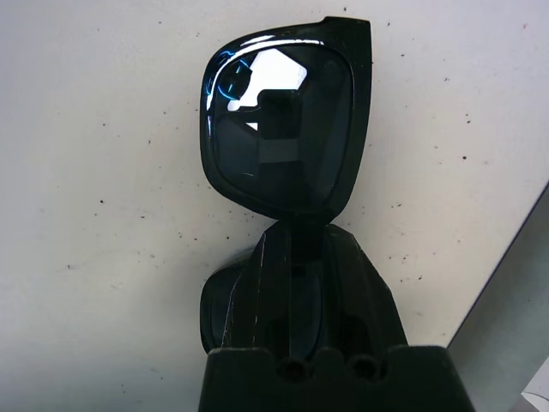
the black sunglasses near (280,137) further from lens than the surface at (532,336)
no

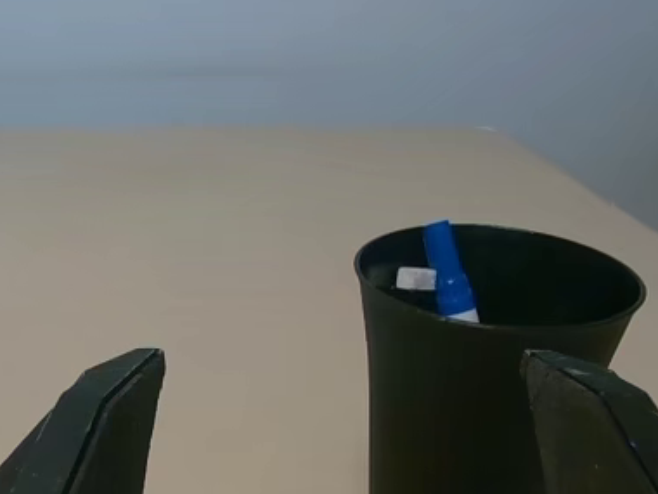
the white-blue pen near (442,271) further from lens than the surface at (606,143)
no

